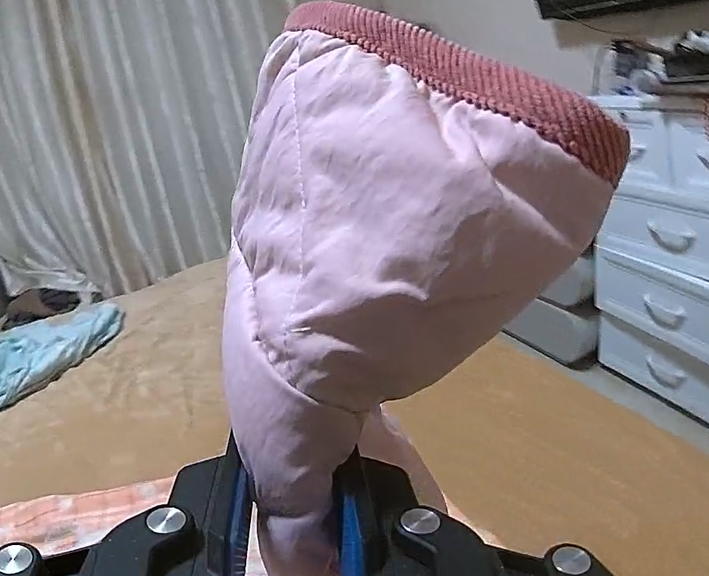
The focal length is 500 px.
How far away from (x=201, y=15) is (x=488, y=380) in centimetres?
249.6

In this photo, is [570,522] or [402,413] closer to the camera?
[570,522]

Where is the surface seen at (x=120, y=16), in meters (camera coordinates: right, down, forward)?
(-1.197, -1.467, 2.163)

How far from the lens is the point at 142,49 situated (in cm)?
226.1

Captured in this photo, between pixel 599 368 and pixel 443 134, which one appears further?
pixel 599 368

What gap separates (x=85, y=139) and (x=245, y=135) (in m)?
0.870

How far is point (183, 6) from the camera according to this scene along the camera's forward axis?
2.281 meters

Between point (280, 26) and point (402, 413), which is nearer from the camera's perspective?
point (402, 413)

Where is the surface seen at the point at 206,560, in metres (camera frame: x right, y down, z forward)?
(-0.023, 0.044, 0.070)

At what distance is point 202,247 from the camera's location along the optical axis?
2661 mm

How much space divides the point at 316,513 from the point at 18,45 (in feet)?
9.464

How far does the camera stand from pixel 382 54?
0.299 ft

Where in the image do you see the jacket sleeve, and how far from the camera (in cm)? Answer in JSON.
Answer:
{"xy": [402, 222], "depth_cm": 8.0}

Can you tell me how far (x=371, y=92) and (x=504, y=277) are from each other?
0.041 metres

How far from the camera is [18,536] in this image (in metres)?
0.506

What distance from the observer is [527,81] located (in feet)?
0.253

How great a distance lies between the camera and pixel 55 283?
88.58 inches

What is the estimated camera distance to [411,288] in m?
0.080
